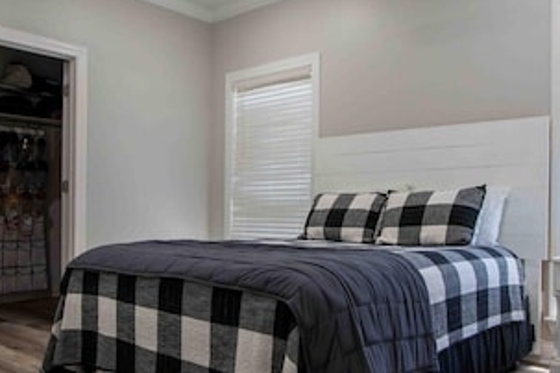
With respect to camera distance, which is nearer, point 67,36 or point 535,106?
point 535,106

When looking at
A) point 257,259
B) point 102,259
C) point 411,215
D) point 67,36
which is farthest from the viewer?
point 67,36

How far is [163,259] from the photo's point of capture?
2.23 m

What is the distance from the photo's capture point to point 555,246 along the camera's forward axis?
10.2 ft

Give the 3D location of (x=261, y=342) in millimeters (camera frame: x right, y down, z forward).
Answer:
(-60, 508, 1759)

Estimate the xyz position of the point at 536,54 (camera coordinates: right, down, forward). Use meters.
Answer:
(1.51, -0.77, 3.25)

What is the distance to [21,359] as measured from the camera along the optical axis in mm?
3085

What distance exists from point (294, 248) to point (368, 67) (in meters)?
1.99

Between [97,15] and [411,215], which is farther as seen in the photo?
[97,15]

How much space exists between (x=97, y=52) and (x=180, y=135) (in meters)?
0.99

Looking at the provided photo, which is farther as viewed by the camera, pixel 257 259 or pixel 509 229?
pixel 509 229

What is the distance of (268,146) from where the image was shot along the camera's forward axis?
475cm

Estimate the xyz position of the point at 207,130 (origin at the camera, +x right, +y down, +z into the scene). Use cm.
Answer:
(-67, -52, 516)

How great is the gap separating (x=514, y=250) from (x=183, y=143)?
294 centimetres

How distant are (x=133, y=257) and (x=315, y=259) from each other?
832mm

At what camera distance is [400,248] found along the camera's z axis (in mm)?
2760

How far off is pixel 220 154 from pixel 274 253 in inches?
116

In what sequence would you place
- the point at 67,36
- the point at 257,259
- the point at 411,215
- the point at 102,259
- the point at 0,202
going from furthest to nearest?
the point at 0,202 > the point at 67,36 > the point at 411,215 > the point at 102,259 > the point at 257,259

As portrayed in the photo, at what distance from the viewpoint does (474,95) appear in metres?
3.50

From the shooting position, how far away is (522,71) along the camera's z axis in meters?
3.30

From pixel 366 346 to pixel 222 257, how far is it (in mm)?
693

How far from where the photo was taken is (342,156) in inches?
162

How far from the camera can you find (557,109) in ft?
10.4
